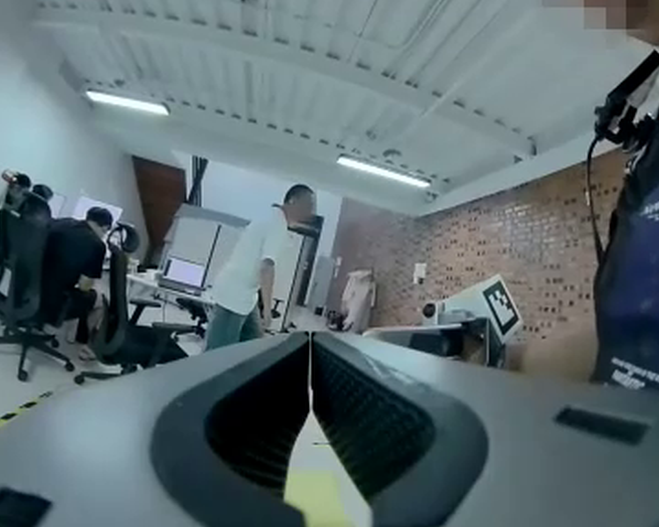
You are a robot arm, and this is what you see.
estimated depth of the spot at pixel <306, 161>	3.77 metres.
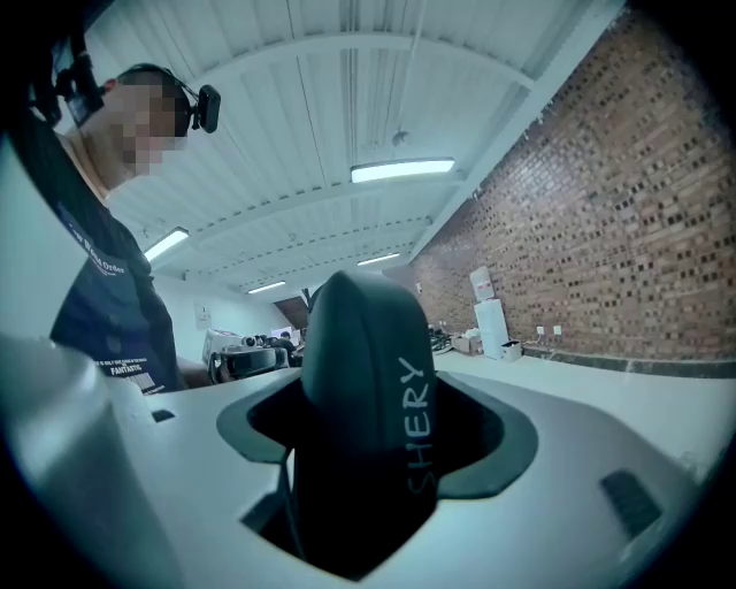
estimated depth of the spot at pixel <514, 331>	2.02 metres.
